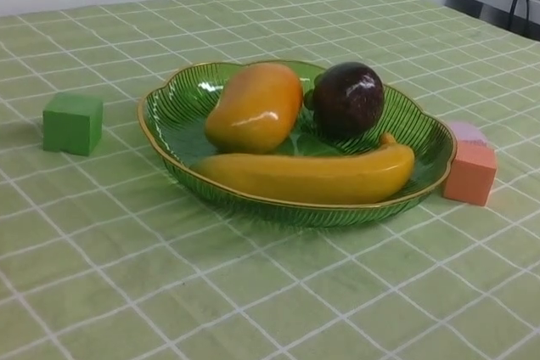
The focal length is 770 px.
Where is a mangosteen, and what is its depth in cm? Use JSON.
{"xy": [345, 100], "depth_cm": 62.8}
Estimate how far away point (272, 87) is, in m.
0.624
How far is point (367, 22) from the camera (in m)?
1.042
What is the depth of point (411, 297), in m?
0.517
